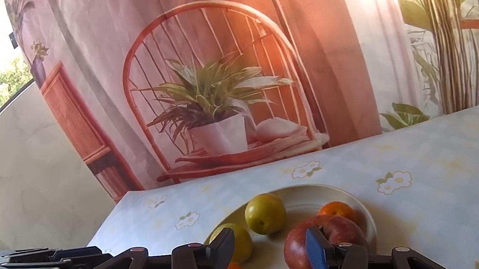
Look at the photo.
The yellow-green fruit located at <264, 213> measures 0.045 m across.
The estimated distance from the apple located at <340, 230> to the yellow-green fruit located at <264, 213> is 0.107 m.
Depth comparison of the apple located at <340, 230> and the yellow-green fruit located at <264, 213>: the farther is the yellow-green fruit.
